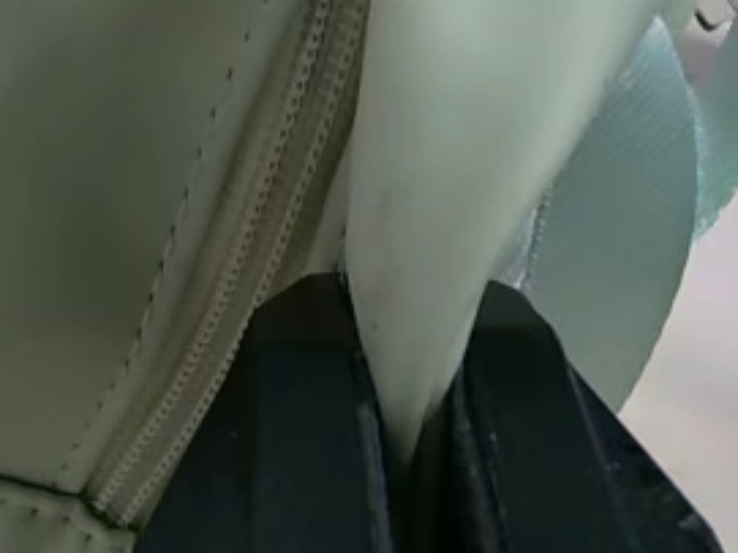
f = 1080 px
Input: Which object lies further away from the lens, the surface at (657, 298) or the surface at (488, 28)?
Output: The surface at (657, 298) lies farther out.
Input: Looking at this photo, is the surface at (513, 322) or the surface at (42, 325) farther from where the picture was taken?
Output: That would be the surface at (42, 325).
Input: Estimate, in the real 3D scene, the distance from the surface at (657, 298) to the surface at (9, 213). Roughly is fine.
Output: Roughly 67 mm in a straight line.
